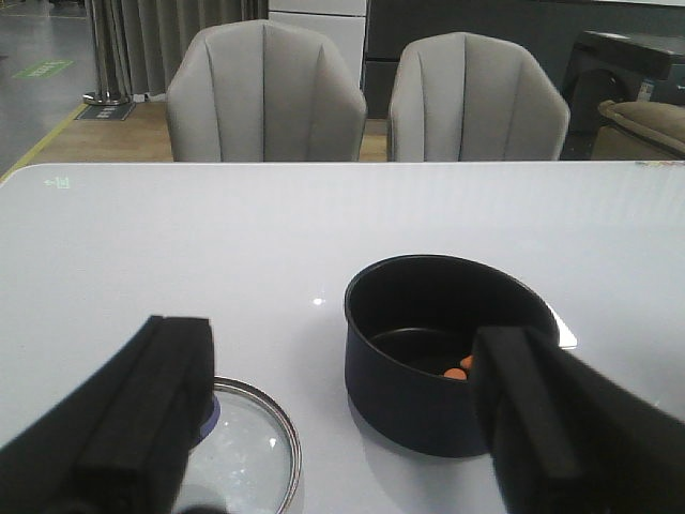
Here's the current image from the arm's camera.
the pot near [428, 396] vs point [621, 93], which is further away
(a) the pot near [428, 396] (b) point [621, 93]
(b)
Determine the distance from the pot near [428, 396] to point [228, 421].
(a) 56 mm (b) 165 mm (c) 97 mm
(b)
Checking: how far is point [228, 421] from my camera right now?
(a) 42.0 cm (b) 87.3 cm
(a)
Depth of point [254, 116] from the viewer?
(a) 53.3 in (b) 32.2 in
(a)
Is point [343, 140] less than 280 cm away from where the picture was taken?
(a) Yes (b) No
(a)
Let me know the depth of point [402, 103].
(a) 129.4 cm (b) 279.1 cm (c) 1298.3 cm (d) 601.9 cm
(a)
